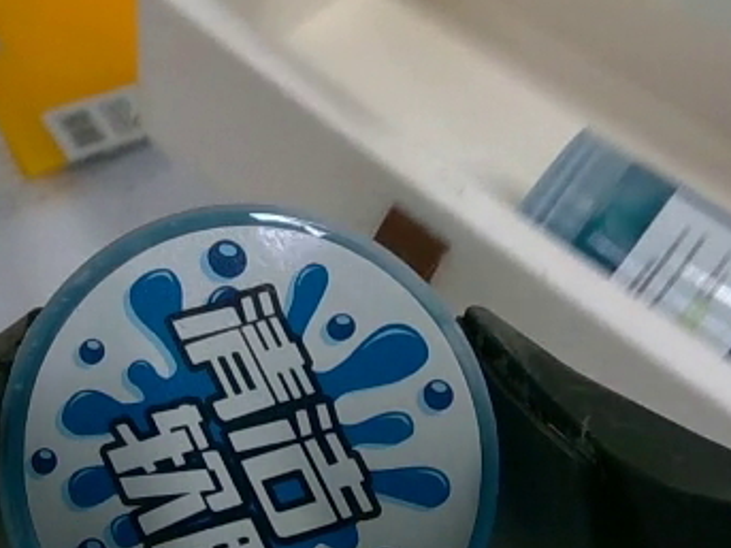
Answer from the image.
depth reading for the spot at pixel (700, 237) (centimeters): 24.5
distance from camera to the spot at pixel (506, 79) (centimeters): 36.0
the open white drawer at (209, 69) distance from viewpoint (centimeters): 26.0
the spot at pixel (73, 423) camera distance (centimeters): 10.1
